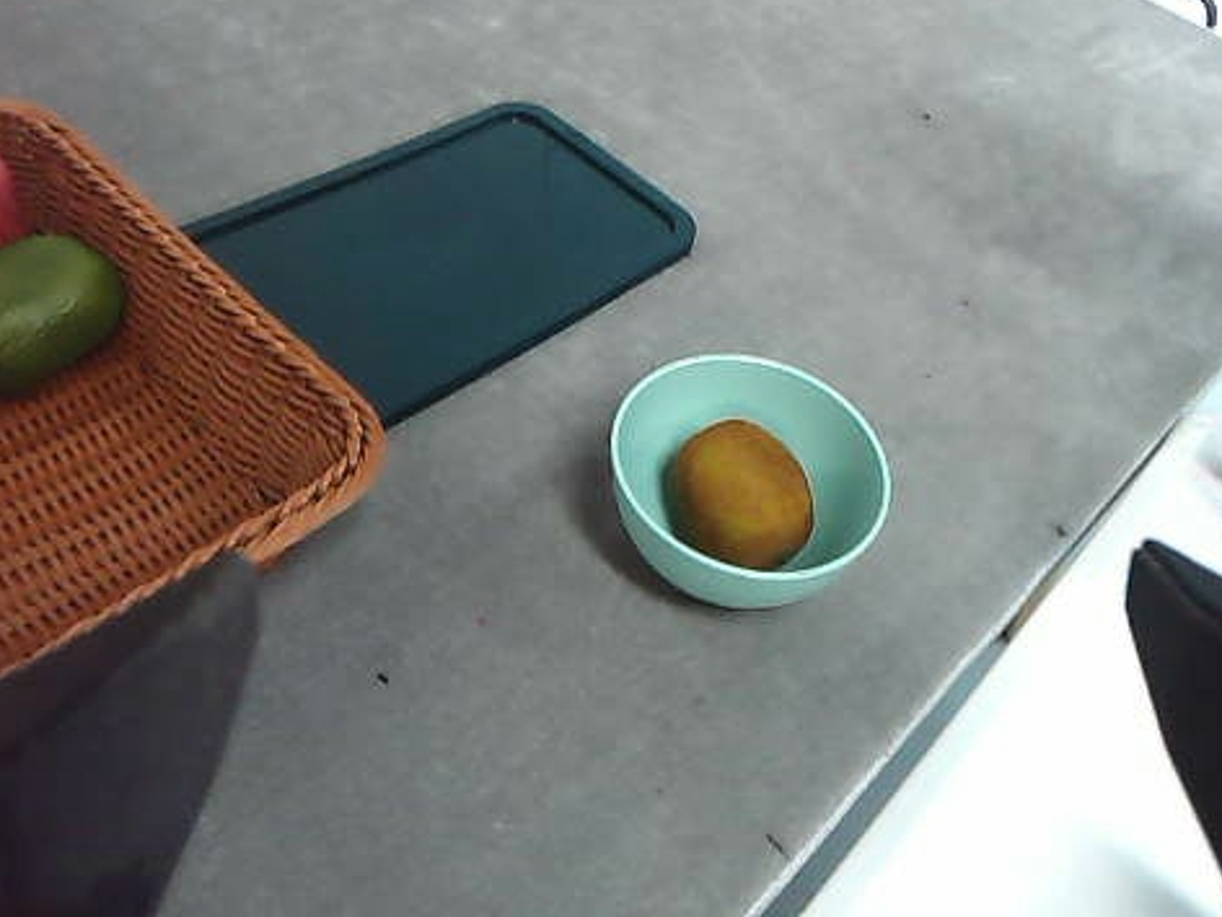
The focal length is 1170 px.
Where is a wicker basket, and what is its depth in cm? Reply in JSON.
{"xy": [14, 521], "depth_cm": 45.3}
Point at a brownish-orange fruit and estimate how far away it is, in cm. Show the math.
Location: (744, 503)
Edge pixels: (740, 420), (740, 566)
Size in pixels = 566 - 420 = 146 px
Actual size ≈ 6.6 cm
Distance from the camera = focal length * actual size / size in pixels = 1170 * 6.6 / 146 = 52.9 cm
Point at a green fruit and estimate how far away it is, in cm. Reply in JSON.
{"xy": [42, 301], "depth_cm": 47.5}
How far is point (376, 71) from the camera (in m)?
0.737
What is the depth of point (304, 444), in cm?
46.7
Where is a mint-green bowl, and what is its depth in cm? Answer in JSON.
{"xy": [692, 392], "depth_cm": 53.1}
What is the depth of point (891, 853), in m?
0.436
